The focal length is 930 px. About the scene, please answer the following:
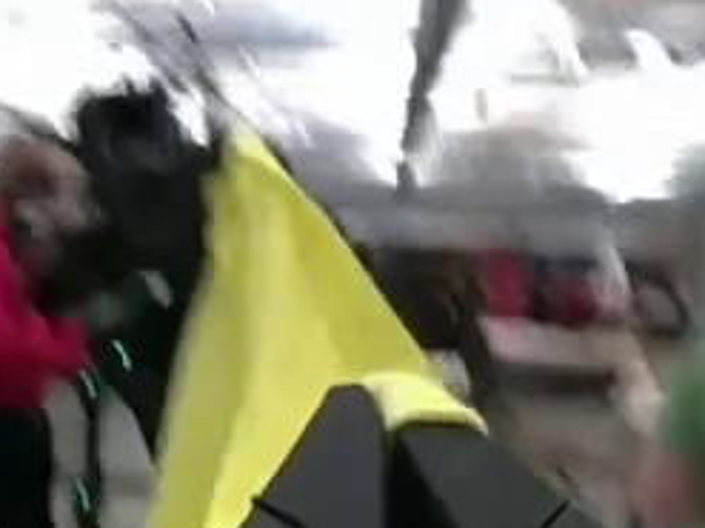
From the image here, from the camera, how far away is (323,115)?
16.682 feet

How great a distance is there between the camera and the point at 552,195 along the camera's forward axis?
16.457ft

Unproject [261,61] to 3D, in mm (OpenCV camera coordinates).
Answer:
(-501, -1093, 5015)

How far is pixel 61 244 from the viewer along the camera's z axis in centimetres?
48.7

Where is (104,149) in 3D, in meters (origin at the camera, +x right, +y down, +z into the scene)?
(-0.143, -0.066, 0.528)

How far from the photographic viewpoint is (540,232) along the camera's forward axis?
5018mm

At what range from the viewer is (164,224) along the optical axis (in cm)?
47.8

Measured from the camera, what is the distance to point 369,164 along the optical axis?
5089 millimetres

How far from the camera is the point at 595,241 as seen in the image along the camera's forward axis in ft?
16.415

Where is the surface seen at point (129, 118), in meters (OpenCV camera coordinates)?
(-0.135, -0.087, 0.553)

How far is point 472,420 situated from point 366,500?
23 millimetres

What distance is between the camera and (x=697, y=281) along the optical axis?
195.70 inches

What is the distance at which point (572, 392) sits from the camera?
4736 mm
